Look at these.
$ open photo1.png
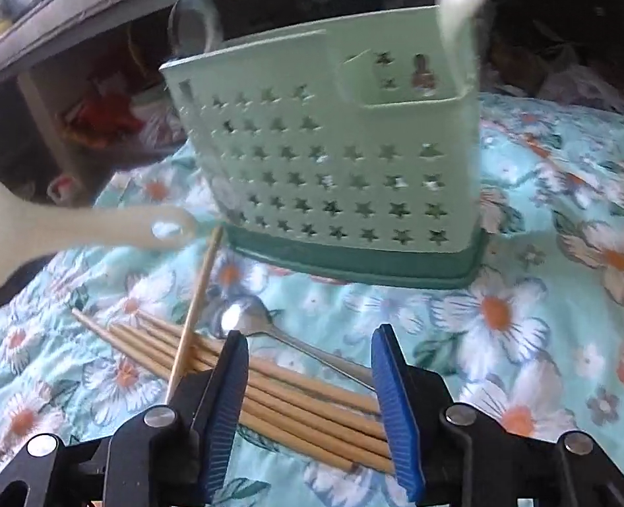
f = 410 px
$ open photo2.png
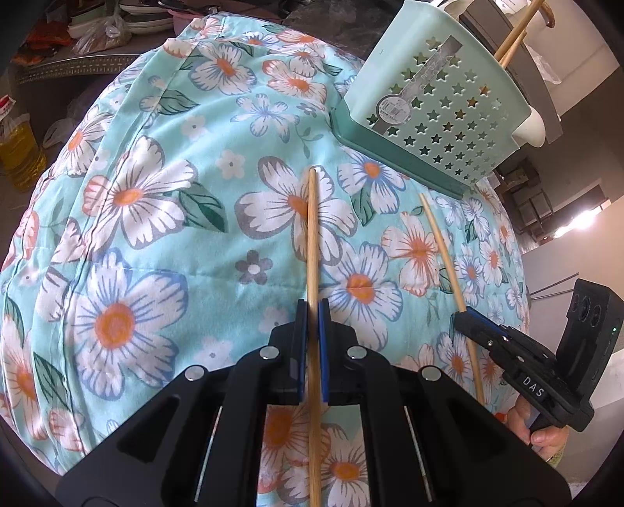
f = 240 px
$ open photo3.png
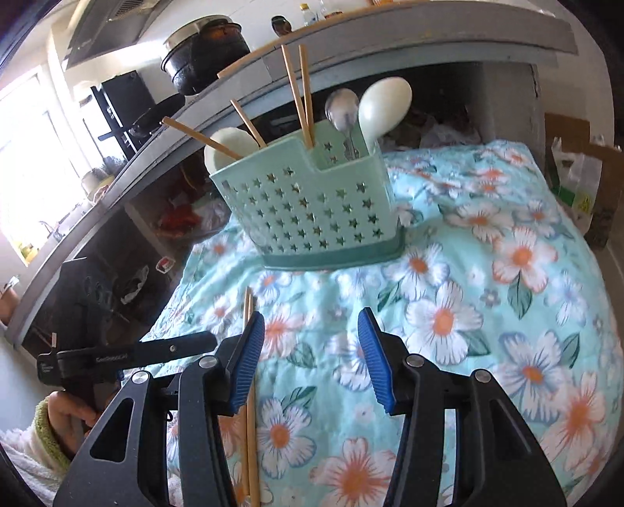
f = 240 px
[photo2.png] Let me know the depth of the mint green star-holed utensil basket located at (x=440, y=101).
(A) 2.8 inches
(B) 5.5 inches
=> B
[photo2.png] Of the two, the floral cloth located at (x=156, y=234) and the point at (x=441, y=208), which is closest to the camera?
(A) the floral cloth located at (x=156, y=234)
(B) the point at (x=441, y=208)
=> A
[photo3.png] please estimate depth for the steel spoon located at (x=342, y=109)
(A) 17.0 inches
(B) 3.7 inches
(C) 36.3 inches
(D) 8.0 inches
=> D
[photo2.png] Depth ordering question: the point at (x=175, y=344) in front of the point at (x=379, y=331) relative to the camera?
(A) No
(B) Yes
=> B
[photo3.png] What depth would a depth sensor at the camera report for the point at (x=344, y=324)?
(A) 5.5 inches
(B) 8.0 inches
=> B
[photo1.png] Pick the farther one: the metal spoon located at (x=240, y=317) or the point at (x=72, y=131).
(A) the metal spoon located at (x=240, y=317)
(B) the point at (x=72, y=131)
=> B
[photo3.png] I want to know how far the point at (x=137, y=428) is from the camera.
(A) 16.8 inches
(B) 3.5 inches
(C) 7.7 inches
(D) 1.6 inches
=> D
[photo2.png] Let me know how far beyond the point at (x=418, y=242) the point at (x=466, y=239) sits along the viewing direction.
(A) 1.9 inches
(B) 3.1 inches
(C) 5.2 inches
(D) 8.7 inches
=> A
